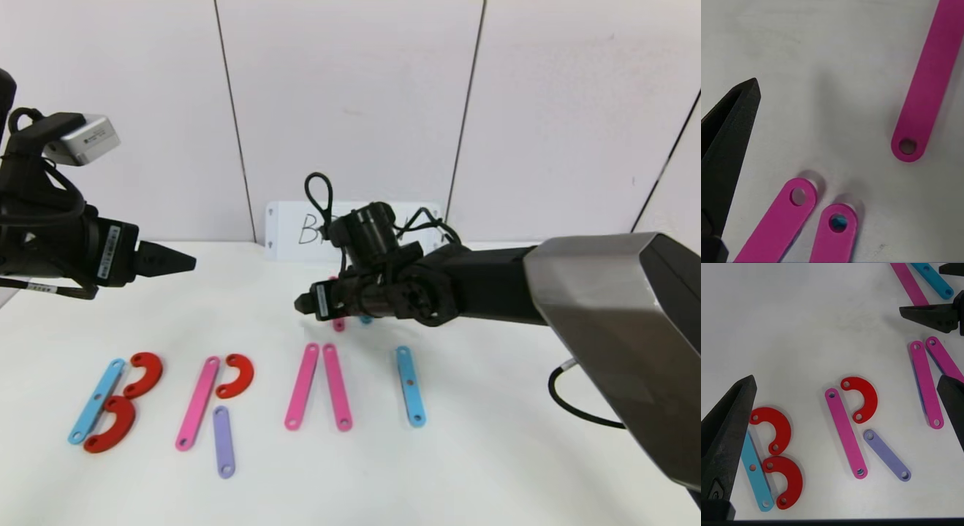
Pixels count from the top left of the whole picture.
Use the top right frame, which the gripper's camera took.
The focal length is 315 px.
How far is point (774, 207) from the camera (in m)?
0.16
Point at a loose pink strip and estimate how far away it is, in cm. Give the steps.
Position in the image: (942, 46)
Opposite edges: (925, 42), (957, 53)
Apparent size = √((957 - 925)² + (53 - 42)²) = 34 px
Real size ≈ 1.8 cm
Depth = focal length · real size / apparent size = 315 · 1.8 / 34 = 16.7 cm
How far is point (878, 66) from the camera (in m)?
0.18
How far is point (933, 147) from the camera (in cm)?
16.5
